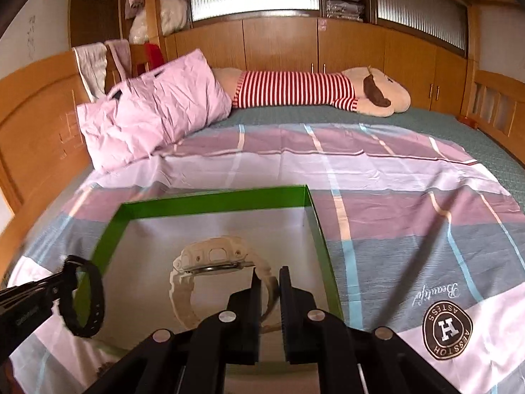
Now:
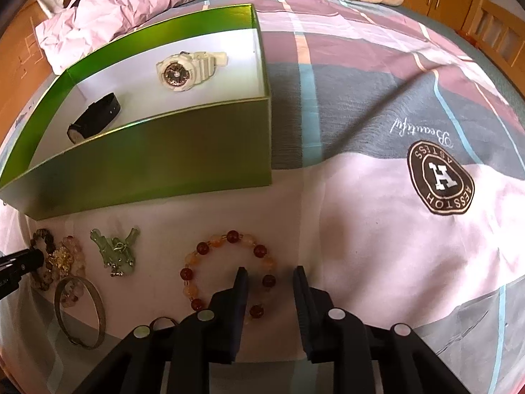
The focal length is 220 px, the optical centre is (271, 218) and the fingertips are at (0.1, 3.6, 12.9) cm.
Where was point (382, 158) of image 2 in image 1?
[405, 331]
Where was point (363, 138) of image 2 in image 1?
[393, 324]
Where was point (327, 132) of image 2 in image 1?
[367, 317]
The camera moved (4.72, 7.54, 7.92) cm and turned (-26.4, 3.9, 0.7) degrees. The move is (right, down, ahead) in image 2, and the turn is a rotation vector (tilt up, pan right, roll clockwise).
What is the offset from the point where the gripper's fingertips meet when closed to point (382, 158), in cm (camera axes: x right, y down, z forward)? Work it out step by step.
Match in image 1: (405, 331)
Lens distortion: too large to triangulate
Depth by eye ~ 15.9 cm
Right of the camera ~ 9.1 cm
Down from the camera ~ -4.9 cm
Offset = (right, down, depth) - fingertips = (9.1, -4.9, 15.9) - (0.1, 3.6, 12.9) = (9.0, -8.5, 3.0) cm
If I closed now, would that point be between the fingertips? no
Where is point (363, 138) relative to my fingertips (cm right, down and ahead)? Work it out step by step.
Match in image 1: (393, 324)
Lens distortion: too large to triangulate
Depth by eye ~ 14.8 cm
Right of the camera ~ 7.0 cm
Down from the camera ~ -6.0 cm
Offset = (right, down, depth) - fingertips = (7.0, -6.0, 14.8) - (0.1, 3.6, 12.9) = (6.9, -9.6, 1.9) cm
If I closed now, would that point be between the fingertips? no
